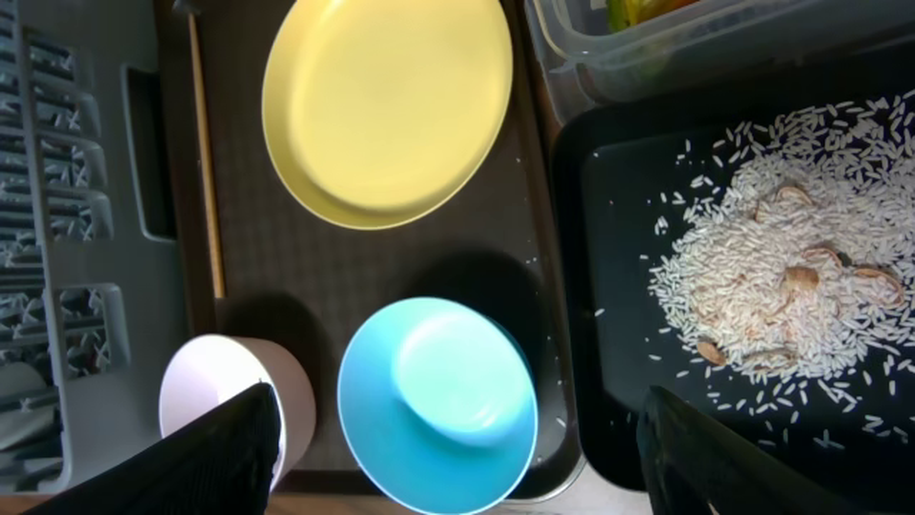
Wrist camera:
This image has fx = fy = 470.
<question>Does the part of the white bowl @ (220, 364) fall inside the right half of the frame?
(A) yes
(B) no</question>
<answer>B</answer>
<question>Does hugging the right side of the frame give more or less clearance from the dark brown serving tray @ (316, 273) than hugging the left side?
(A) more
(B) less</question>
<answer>A</answer>
